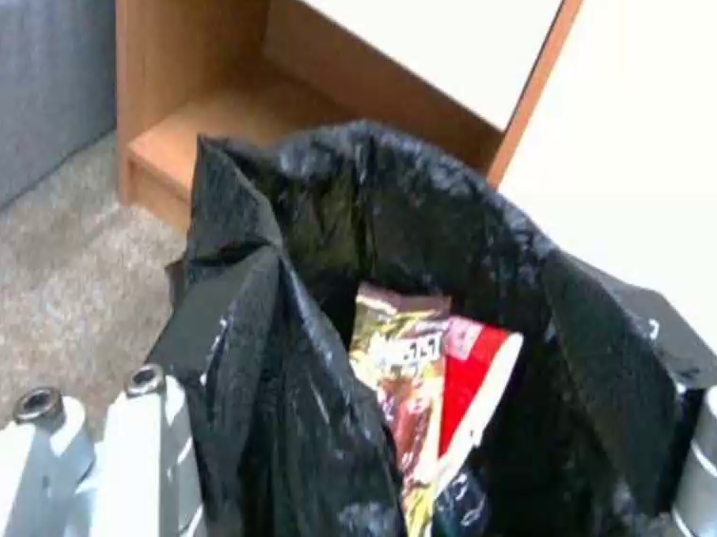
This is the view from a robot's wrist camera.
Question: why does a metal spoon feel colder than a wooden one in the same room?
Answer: metal conducts heat away from your hand faster than wood does.

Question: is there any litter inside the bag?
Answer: yes, there is

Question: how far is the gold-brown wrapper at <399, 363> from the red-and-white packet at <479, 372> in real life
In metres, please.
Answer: about 0.058 metres

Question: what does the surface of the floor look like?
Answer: speckled greyish-beige, like carpet

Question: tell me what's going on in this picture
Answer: a black plastic bag is open, with a gold-brown wrapper and a red and white one inside. behind it there's wooden furniture with white panels, standing on a speckled carpet. pale gripper parts show at the lower edges of the view.

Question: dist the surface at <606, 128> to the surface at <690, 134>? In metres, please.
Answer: about 0.109 metres

